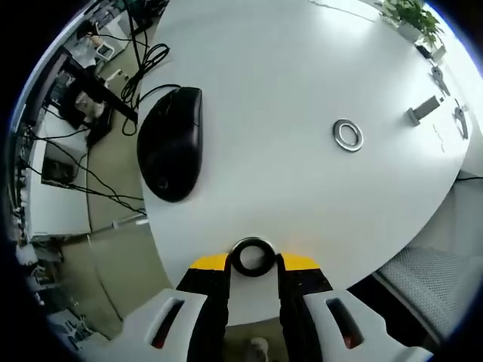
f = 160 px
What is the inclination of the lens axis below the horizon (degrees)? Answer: 80
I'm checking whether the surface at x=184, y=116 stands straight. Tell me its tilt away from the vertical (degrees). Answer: 84
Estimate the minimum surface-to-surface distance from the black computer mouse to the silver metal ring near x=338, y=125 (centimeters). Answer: 12.8
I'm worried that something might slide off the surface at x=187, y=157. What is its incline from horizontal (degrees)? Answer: 21
